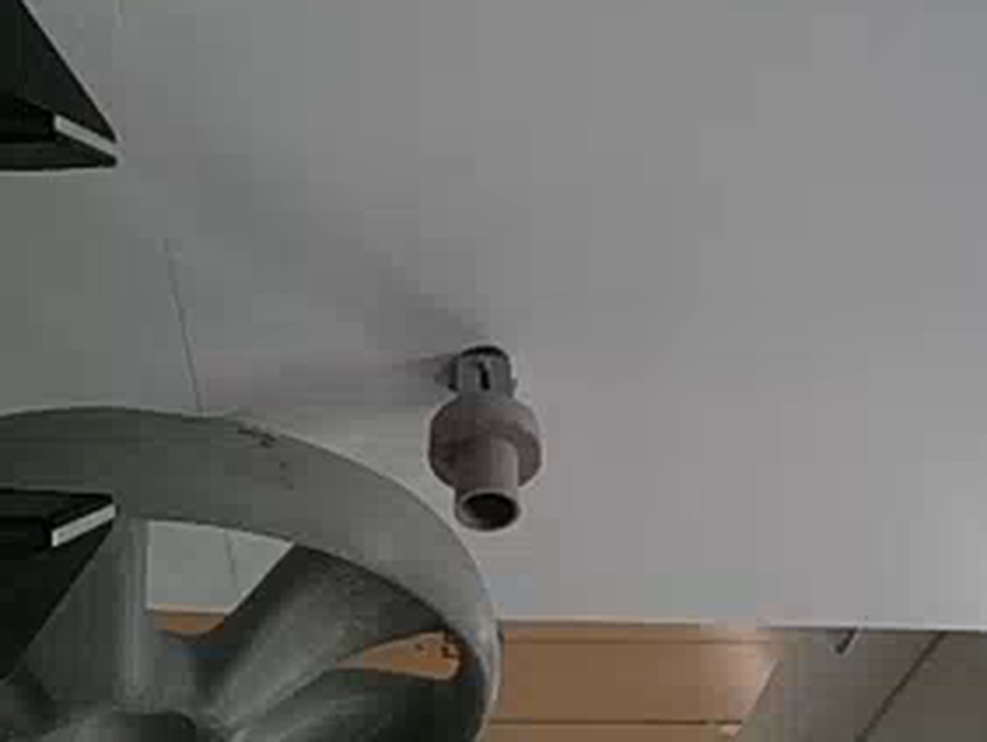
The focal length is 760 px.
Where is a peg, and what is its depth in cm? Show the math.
Pixel: (484, 442)
Edge pixels: (428, 439), (540, 439)
Span in pixels = 540 − 428 = 112 px
Real span ≈ 6.6 cm
Distance = focal length × real span ÷ span in pixels = 760 × 6.6 ÷ 112 = 44.8 cm
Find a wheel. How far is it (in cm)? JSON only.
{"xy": [358, 509], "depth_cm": 24.6}
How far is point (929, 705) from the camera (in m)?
1.738
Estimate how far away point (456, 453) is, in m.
0.444
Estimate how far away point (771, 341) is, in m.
0.505
